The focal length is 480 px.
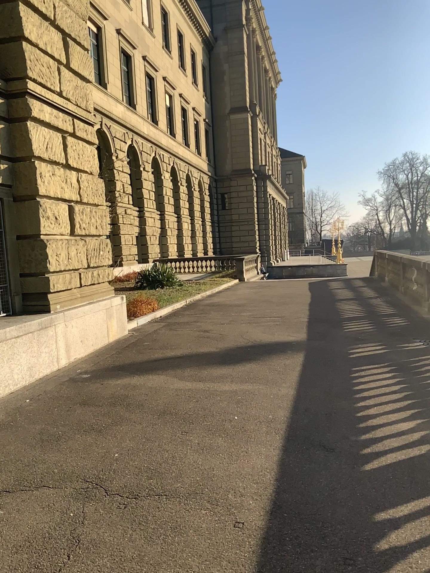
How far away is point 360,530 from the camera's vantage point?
265cm

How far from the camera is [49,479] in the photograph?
3279 millimetres

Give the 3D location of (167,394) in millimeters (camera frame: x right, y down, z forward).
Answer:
(-482, 1191, 4973)

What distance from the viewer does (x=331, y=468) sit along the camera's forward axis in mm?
3387

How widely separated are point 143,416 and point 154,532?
1751 mm

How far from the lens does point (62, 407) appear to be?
4758 mm

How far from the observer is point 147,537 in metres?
2.58

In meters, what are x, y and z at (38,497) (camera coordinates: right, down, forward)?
(-1.12, 1.38, 3.02)

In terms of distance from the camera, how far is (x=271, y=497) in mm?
3008

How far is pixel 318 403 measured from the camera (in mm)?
4727

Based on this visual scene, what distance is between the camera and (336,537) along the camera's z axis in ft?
8.45

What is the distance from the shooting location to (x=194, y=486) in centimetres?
316

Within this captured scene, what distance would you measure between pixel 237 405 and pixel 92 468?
168 cm

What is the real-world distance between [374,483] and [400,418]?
1.23 meters

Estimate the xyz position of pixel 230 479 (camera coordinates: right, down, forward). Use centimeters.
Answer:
(11, 136, 324)
